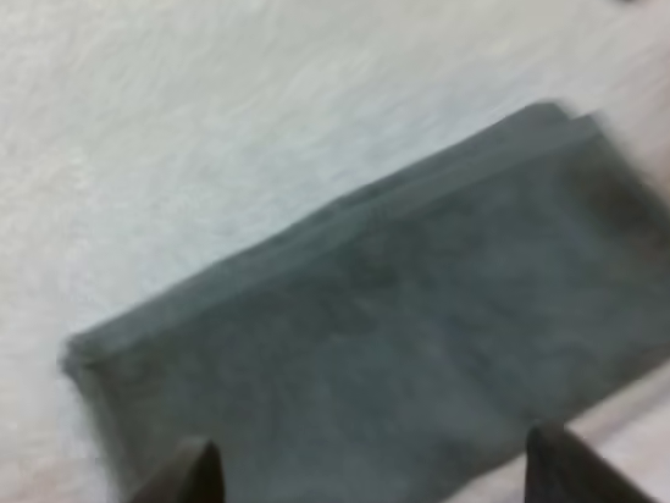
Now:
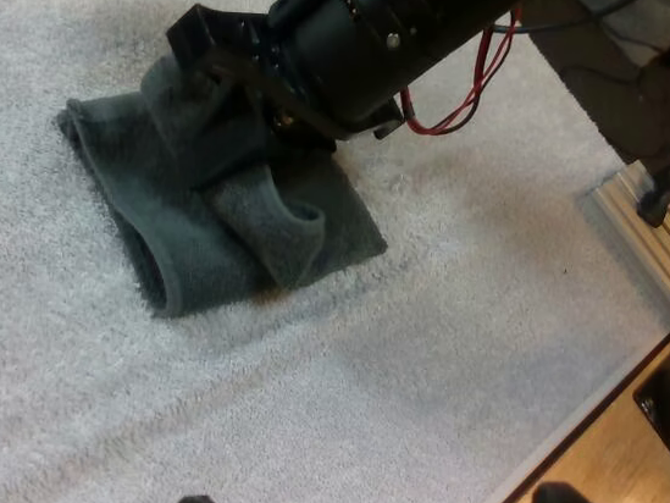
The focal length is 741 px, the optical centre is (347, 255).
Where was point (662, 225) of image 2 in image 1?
out of view
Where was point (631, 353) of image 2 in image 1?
out of view
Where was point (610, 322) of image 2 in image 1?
out of view
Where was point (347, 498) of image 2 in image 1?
out of view
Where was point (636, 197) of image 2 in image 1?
out of view
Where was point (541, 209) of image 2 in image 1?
out of view
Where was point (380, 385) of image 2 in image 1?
out of view
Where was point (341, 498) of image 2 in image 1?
out of view
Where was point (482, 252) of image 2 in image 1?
out of view
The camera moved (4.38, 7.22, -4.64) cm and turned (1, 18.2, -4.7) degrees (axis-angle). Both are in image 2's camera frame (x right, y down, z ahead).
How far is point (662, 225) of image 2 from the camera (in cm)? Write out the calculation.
Match in image 1: out of view, so can't triangulate
Depth by eye ≈ 64.6 cm
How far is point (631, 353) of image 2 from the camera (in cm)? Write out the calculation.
Match in image 1: out of view, so can't triangulate
Depth by eye ≈ 56.4 cm
